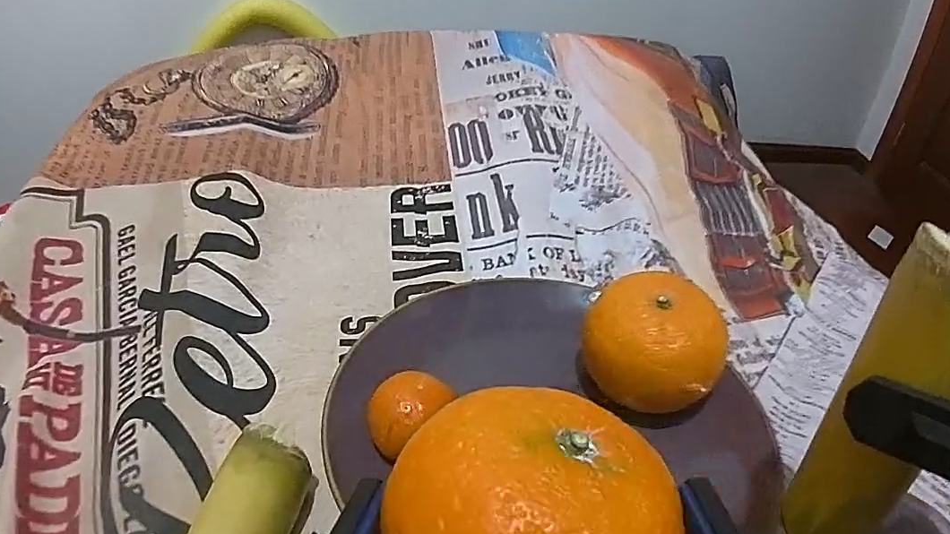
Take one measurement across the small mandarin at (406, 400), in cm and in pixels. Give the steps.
Real size ≈ 3.4 cm
Endpoints: (370, 438), (431, 375)
Apparent size = √((431 - 370)² + (438 - 375)²) = 88 px
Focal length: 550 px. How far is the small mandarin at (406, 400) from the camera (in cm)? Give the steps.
Depth = focal length · real size / apparent size = 550 · 3.4 / 88 = 21.2 cm
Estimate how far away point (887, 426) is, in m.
0.118
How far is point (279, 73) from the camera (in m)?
0.397
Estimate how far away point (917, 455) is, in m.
0.107
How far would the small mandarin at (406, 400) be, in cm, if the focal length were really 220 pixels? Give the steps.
Depth = focal length · real size / apparent size = 220 · 3.4 / 88 = 8.5 cm
